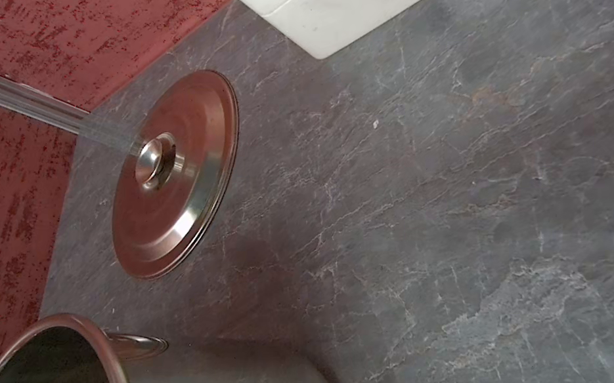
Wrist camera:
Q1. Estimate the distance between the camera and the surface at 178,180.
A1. From the viewpoint of this photo, the surface at 178,180 is 22.3 inches away.

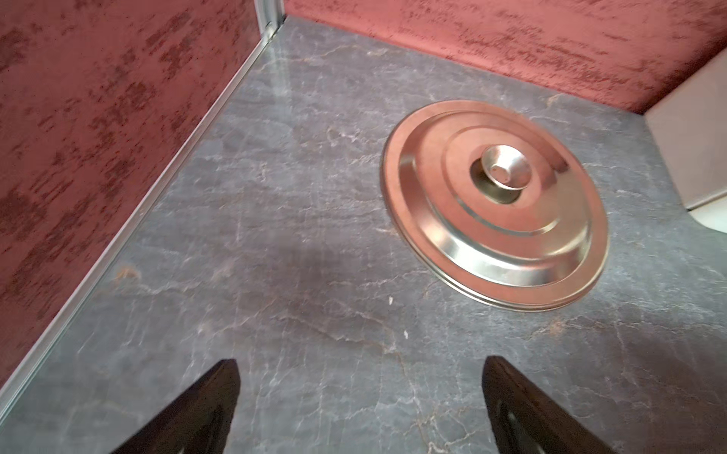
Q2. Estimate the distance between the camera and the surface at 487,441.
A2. From the viewpoint of this photo, the surface at 487,441 is 7.5 inches away.

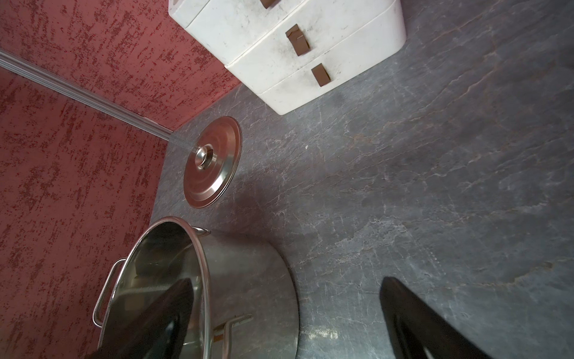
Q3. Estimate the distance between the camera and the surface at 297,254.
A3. From the viewpoint of this photo, the surface at 297,254 is 13.3 inches away.

